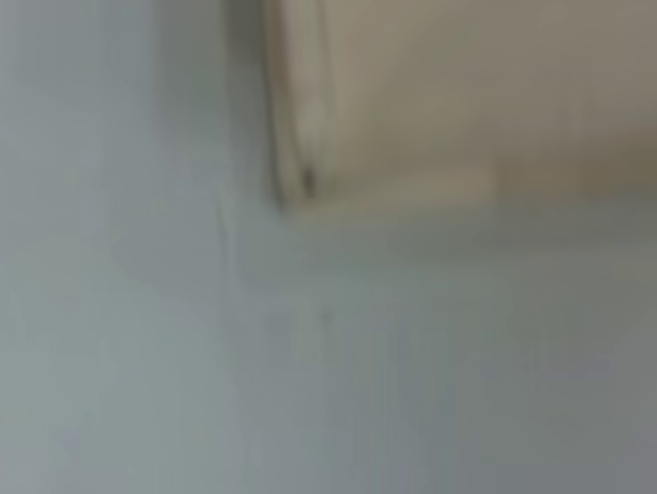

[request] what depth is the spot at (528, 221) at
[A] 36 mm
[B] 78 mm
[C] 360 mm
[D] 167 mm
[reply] [C]
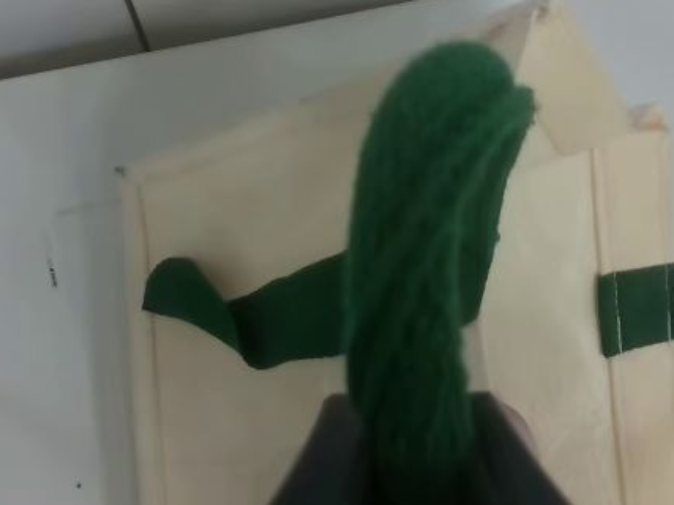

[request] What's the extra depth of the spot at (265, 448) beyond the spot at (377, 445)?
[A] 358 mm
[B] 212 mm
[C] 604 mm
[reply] [A]
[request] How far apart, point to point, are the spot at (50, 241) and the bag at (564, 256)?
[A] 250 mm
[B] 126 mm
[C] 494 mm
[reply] [A]
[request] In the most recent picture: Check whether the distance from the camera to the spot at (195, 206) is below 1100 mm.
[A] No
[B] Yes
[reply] [B]
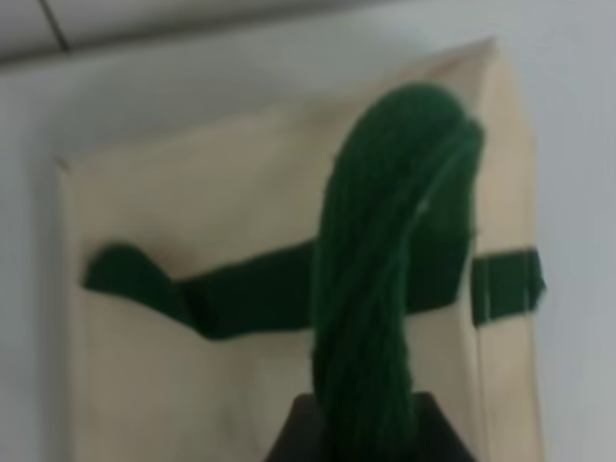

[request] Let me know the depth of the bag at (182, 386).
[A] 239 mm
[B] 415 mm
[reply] [B]
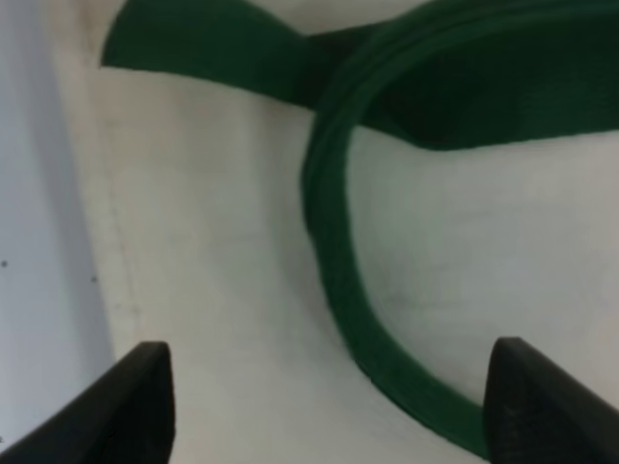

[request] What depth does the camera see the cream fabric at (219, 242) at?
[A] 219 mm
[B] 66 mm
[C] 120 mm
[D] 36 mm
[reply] [A]
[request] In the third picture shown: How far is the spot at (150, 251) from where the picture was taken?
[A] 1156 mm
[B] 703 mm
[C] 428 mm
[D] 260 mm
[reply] [C]
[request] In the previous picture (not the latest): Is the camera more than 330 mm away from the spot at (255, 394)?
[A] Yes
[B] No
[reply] [A]
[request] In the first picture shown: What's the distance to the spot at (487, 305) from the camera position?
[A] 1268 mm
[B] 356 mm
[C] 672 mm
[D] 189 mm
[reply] [B]
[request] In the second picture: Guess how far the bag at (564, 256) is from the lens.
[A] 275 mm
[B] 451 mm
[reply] [B]
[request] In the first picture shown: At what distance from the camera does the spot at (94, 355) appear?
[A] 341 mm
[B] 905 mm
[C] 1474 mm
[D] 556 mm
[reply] [A]
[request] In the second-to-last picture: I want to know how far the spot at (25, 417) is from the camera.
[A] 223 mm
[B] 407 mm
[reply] [B]
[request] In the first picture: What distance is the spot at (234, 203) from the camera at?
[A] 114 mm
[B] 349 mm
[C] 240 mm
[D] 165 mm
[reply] [B]
